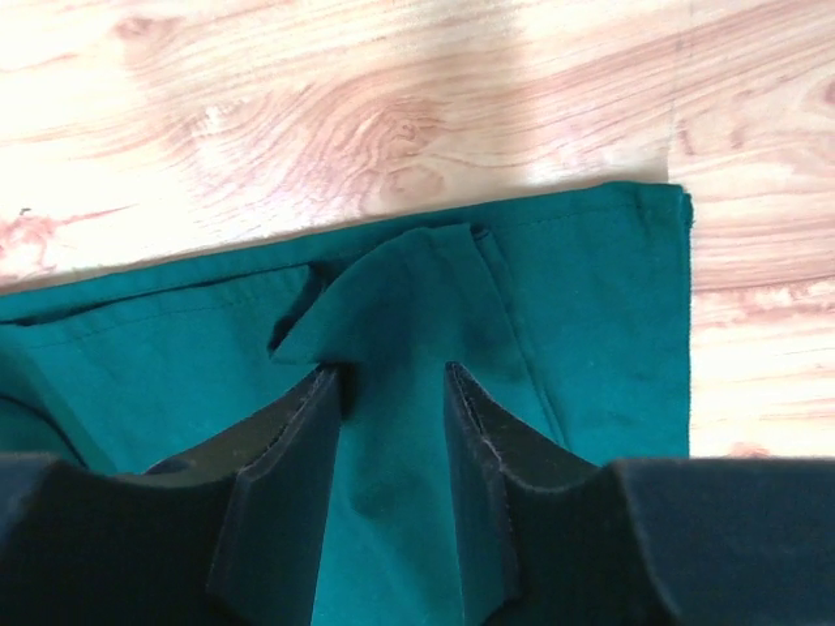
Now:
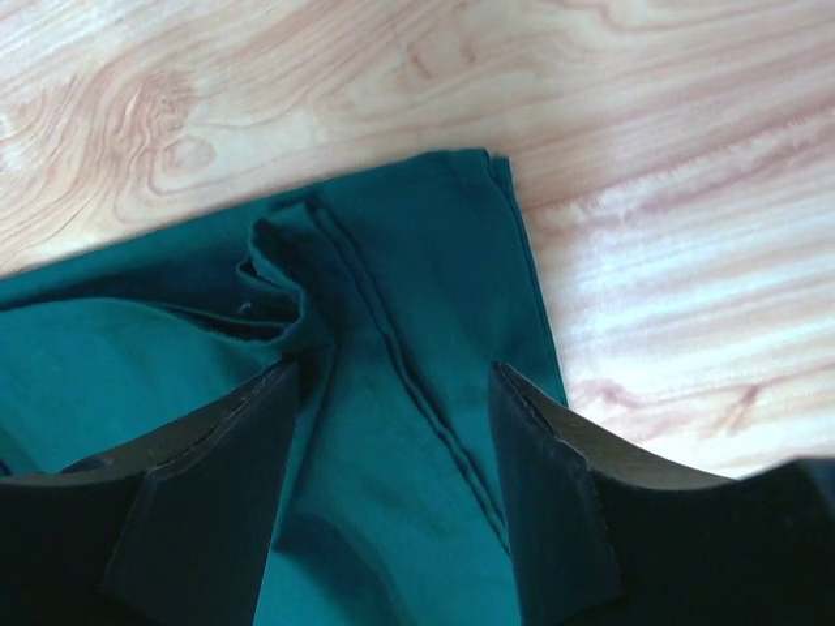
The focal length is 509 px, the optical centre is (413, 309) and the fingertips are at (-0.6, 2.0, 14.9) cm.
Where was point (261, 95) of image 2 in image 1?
[512, 140]
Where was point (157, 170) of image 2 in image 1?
[373, 192]
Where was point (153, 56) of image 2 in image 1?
[408, 80]
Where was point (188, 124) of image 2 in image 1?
[424, 154]
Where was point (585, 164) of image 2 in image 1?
[807, 256]
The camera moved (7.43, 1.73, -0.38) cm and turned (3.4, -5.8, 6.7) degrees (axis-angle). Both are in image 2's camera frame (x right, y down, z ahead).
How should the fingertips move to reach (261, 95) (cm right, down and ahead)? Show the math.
Match in image 1: (512, 140)
Lens distortion: small
Corrected for the turn = (512, 140) rotated by (-3.4, 5.8, -6.7) degrees = (545, 156)
Disparity in x = 545 − 261 = 284 px
Pixels from centre = 545 − 413 = 132 px
Depth = (focal length × move right − pixels from centre × move ahead) ÷ disparity = (509 × 7.43 − 132 × (-0.38)) ÷ 284 = (3781.87 − (-50.16)) ÷ 284 = 3832.03 ÷ 284 = 13.5 cm
Right of the camera = (x − centre x) × depth ÷ focal length = (261 − 413) × 13.5 ÷ 509 = -4.0 cm
Down from the camera = (y − centre y) × depth ÷ focal length = (95 − 309) × 13.5 ÷ 509 = -5.7 cm
From the fingertips = (right, down, depth) − fingertips = (-4.0, -5.7, 13.5) − (-0.6, 2.0, 14.9) = (-3.4, -7.7, -1.4) cm
Would closing now pinch that exact spot? no
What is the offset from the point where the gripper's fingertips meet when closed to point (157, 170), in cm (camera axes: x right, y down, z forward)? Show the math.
Match in image 1: (373, 192)
Lens distortion: small
Corrected for the turn = (373, 192) rotated by (-3.4, 5.8, -6.7) degrees = (413, 226)
Disparity in x = 413 − 157 = 256 px
Pixels from centre = 413 − 413 = 0 px
Depth = (focal length × move right − pixels from centre × move ahead) ÷ disparity = (509 × 7.43 − 0 × (-0.38)) ÷ 256 = (3781.87 − 0) ÷ 256 = 3781.87 ÷ 256 = 14.8 cm
Right of the camera = (x − centre x) × depth ÷ focal length = (157 − 413) × 14.8 ÷ 509 = -7.4 cm
Down from the camera = (y − centre y) × depth ÷ focal length = (170 − 309) × 14.8 ÷ 509 = -4.0 cm
From the fingertips = (right, down, depth) − fingertips = (-7.4, -4.0, 14.8) − (-0.6, 2.0, 14.9) = (-6.8, -6.0, -0.1) cm
Would closing now pinch that exact spot? no
